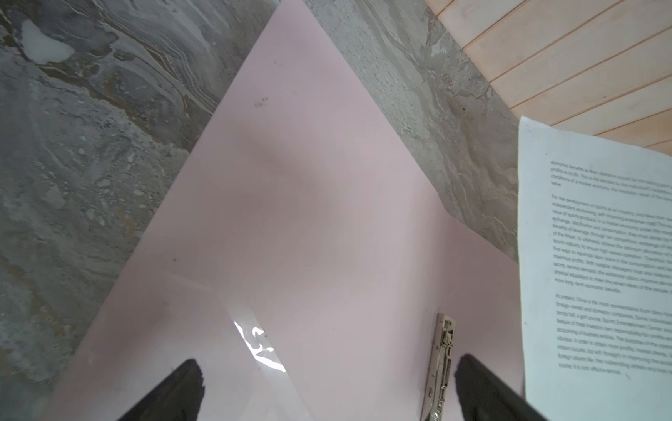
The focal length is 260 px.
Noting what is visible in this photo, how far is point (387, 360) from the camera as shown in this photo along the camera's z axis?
0.224 meters

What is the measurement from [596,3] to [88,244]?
1.830 ft

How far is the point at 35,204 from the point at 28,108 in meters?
0.046

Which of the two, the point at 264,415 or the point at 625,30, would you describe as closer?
the point at 264,415

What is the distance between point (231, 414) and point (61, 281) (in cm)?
11.6

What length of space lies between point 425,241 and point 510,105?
1.168 ft

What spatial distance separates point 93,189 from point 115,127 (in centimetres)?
3.6

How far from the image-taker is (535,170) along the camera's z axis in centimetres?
21.8

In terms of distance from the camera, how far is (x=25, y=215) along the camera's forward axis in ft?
0.398

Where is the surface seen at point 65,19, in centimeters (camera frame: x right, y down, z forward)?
(-15.0, -9.9, 14.3)

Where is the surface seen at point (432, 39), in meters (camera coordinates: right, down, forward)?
(0.121, -0.203, 0.345)

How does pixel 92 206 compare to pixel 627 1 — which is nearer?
pixel 92 206

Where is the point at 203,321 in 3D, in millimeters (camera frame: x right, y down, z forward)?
(-82, 64, 154)

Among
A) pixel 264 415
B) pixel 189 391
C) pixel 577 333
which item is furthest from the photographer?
pixel 577 333

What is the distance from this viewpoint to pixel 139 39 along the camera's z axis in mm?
162

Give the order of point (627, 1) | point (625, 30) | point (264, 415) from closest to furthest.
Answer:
point (264, 415) → point (627, 1) → point (625, 30)

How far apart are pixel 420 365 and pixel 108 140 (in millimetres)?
291

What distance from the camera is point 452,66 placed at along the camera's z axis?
0.363 m

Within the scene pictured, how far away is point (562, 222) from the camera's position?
0.211 meters

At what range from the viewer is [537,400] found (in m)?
0.176

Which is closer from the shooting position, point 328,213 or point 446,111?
point 328,213

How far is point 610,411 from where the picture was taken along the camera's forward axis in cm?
18.3

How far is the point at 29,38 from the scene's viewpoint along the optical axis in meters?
0.134
